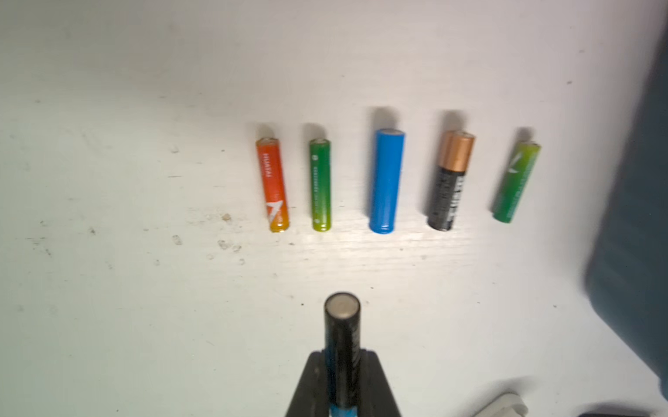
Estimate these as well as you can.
Query: Which object has the greater depth, point column 570, row 27 or point column 373, row 399?
Result: Point column 570, row 27.
Query: camera to point column 598, row 85 distance pls
Result: About 141 mm.
Query: From this vantage point, how far off is point column 349, row 296?
Result: About 77 mm.
Query: what depth is point column 461, row 327 at
Result: About 207 mm.
